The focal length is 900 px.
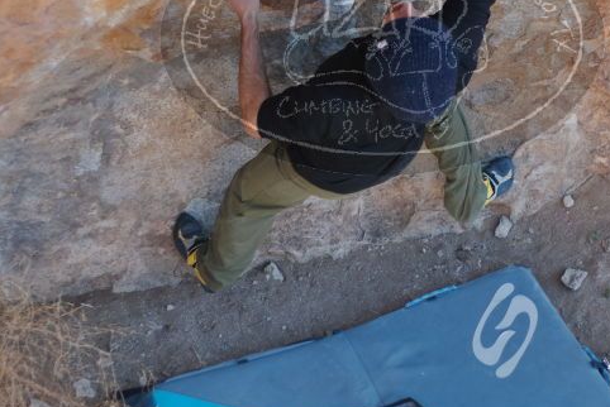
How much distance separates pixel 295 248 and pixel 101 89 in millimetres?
1018

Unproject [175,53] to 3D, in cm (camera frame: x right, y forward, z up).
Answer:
(-35, 245, 40)

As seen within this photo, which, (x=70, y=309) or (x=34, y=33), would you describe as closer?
(x=34, y=33)

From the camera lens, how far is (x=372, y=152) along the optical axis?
2.38 meters

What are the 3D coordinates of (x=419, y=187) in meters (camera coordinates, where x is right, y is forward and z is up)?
(0.41, 3.19, 0.06)

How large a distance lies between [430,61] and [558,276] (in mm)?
1493

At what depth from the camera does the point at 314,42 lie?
102 inches

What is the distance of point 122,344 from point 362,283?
0.85 metres

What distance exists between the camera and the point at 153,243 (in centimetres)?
306

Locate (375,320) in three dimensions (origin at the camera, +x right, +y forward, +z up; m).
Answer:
(0.23, 2.99, -0.39)

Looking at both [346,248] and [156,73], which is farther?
[346,248]

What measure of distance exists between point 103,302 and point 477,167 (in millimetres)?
1323

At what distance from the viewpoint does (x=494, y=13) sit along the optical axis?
2.68m

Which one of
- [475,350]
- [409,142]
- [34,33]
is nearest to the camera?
[34,33]

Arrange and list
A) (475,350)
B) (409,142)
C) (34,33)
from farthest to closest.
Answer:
(475,350) → (409,142) → (34,33)

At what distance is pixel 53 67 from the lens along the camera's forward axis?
2.17m

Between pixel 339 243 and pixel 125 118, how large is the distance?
99 cm

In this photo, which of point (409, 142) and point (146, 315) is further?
point (146, 315)

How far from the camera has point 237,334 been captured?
10.2 feet

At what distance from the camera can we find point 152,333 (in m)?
3.07

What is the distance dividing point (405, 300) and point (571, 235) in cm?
69

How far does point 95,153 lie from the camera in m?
2.64

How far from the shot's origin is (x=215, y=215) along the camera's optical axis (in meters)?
3.04
